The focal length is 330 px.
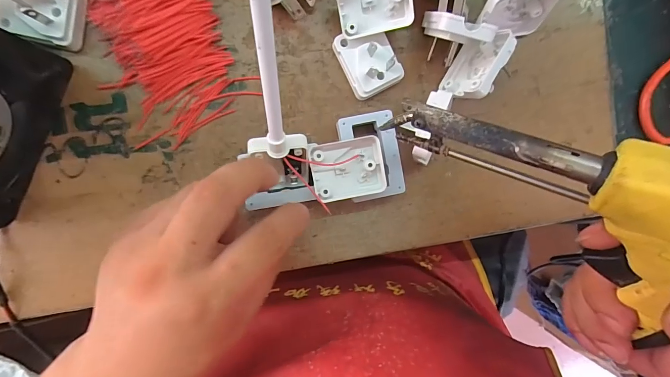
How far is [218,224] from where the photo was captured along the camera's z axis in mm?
159

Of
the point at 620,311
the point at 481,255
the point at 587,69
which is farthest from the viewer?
the point at 481,255

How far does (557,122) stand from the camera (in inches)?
10.69

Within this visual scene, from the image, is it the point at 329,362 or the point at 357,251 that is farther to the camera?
the point at 357,251

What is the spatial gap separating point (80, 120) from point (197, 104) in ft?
0.26

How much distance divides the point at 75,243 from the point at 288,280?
0.16 metres

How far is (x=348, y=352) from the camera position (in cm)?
18.6

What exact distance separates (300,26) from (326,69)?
3.6 centimetres

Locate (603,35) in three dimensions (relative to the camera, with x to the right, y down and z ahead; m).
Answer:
(0.213, -0.122, 0.266)

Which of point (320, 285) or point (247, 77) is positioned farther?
point (320, 285)

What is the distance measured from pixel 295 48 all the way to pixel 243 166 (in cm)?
11.8

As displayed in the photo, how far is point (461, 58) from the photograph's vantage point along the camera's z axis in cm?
25.5

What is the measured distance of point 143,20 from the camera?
0.703 ft

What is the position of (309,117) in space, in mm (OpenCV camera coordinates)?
(-19, -53, 247)

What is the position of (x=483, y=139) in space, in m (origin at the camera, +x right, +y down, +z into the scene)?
(0.071, -0.023, 0.160)

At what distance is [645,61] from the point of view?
0.27 meters

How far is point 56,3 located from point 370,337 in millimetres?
283

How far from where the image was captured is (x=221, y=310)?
156 mm

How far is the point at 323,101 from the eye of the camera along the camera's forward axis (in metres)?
0.25

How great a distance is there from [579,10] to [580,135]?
0.10 meters

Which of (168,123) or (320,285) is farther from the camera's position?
(320,285)

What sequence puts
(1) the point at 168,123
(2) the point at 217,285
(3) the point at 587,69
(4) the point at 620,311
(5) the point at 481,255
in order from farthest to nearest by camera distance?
(5) the point at 481,255 → (3) the point at 587,69 → (1) the point at 168,123 → (4) the point at 620,311 → (2) the point at 217,285

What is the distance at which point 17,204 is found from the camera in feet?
0.74
